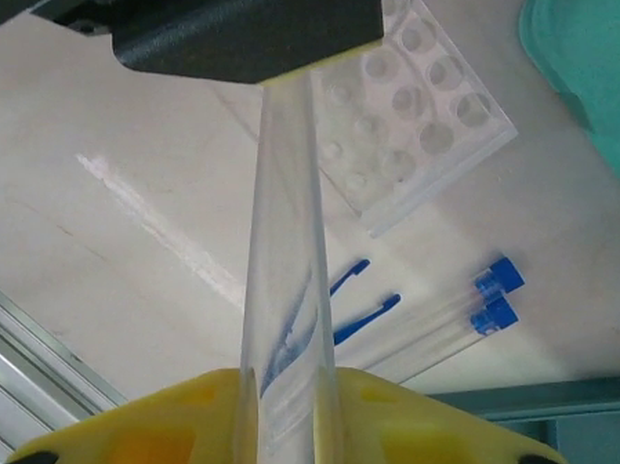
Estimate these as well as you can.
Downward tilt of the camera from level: 73 deg
